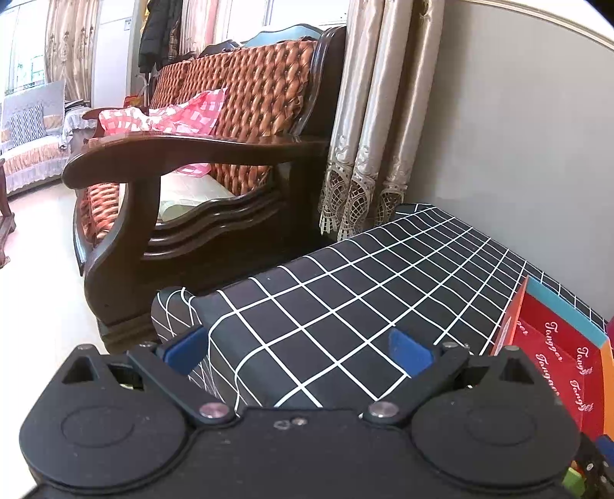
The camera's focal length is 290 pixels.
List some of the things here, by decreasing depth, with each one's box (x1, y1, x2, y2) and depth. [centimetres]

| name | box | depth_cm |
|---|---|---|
| pink checkered cloth | [99, 88, 226, 178] | 89.9 |
| brown wooden sofa | [63, 27, 345, 352] | 55.3 |
| beige curtain | [320, 0, 445, 240] | 42.5 |

